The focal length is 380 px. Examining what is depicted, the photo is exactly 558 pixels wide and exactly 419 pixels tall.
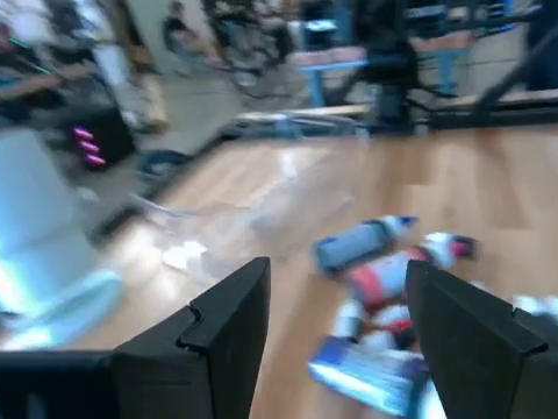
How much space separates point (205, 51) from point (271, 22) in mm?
904

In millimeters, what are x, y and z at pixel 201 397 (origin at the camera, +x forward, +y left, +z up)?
(56, 11, -28)

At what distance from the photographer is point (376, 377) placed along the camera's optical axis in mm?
248

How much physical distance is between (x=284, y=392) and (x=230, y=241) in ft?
0.799

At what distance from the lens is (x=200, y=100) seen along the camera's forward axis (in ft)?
15.430

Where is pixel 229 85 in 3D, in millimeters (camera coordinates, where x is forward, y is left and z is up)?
(4846, 616, 1569)

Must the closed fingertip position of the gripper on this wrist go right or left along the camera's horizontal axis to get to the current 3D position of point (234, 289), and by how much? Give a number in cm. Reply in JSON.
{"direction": "left", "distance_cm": 2.9}

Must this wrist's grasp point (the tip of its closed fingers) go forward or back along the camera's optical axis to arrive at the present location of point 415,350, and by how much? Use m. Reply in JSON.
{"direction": "forward", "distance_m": 0.182}

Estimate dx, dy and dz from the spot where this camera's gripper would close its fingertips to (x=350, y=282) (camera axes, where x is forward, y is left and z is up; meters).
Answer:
(0.230, -0.046, -0.046)

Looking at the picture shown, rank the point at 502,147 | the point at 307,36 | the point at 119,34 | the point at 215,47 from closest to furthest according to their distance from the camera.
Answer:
the point at 307,36 → the point at 502,147 → the point at 119,34 → the point at 215,47

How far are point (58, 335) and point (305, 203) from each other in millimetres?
334

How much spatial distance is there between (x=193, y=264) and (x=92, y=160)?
136.77 inches

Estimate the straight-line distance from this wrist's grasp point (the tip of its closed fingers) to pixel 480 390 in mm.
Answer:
47

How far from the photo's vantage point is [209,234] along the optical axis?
1.737 feet

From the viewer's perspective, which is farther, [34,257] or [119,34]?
[119,34]

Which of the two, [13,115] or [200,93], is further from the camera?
[200,93]

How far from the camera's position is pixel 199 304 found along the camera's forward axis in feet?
0.248

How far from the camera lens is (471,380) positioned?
0.071 m

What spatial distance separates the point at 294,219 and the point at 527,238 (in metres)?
0.281

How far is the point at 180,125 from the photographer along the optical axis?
13.114 ft

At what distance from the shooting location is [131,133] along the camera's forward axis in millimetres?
3775

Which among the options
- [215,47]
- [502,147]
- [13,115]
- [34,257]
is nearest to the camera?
[34,257]

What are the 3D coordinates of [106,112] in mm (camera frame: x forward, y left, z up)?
(3540, 1555, 879)

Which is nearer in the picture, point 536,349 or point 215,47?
point 536,349

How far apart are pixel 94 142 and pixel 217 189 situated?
10.740ft

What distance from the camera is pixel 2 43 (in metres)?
3.240

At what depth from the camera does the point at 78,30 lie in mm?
3630
